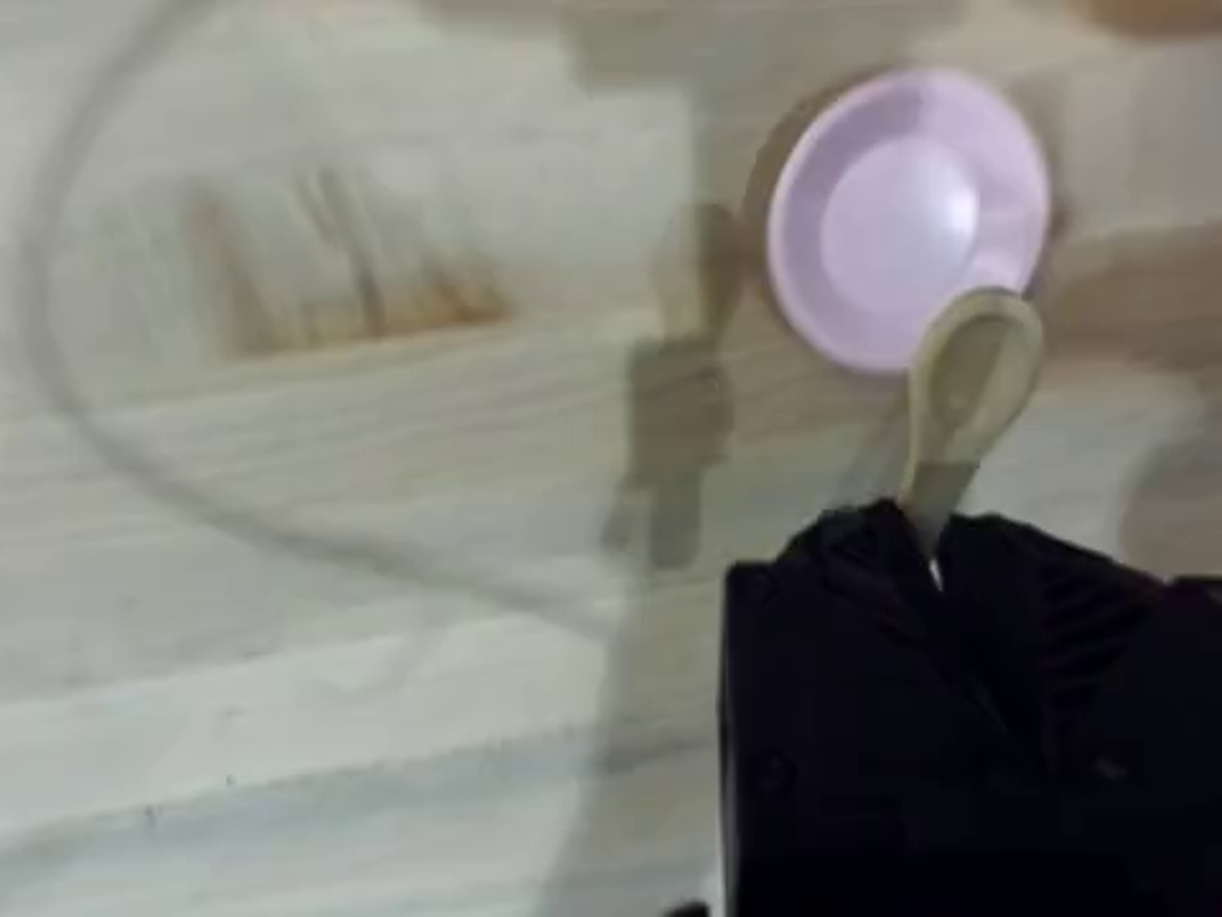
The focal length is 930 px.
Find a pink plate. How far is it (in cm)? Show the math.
Location: (910, 199)
Endpoints: (779, 297), (1026, 130)
Span in pixels = √((1026 − 779)² + (297 − 130)²) = 298 px
Real span ≈ 8.1 cm
Distance = focal length × real span / span in pixels = 930 × 8.1 / 298 = 25.3 cm
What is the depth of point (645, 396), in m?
0.274
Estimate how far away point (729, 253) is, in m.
0.262
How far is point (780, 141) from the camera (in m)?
0.253
